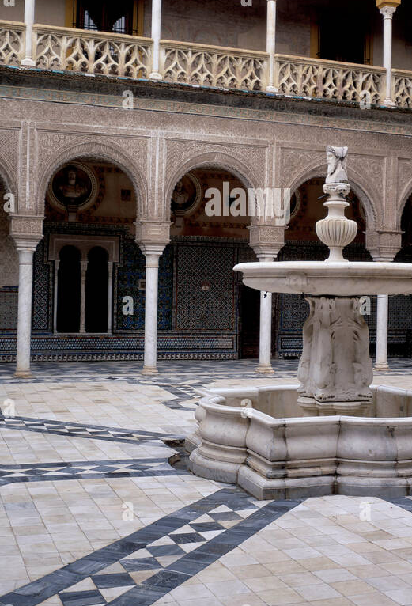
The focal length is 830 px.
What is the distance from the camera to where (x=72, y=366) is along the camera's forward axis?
1265cm

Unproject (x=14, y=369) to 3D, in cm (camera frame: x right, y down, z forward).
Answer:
(-272, 93, 1207)

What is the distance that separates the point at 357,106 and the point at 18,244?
530cm

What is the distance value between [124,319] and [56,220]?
196cm

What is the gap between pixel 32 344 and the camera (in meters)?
13.2

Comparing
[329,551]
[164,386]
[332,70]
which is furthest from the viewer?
[332,70]

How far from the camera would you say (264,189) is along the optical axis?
11.9 m

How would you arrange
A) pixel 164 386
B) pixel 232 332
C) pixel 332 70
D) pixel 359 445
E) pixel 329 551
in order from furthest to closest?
pixel 232 332
pixel 332 70
pixel 164 386
pixel 359 445
pixel 329 551

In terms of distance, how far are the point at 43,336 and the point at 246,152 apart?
4425mm

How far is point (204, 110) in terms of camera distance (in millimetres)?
11539

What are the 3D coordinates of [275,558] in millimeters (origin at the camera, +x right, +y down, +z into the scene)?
(320, 1157, 3857)

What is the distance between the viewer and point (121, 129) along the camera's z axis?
11.2 m

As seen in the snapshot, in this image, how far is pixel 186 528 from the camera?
14.1 feet

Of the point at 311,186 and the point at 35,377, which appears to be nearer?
the point at 35,377

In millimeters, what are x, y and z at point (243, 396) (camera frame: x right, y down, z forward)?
(288, 701, 6291)

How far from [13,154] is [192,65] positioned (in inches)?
111

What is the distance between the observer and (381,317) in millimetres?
12746

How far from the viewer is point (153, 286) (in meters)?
11.7

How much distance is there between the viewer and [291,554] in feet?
12.8

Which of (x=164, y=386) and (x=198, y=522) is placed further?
(x=164, y=386)

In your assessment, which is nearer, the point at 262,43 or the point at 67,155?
the point at 67,155

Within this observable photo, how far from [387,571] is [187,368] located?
29.9ft

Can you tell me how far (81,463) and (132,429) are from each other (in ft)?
4.61
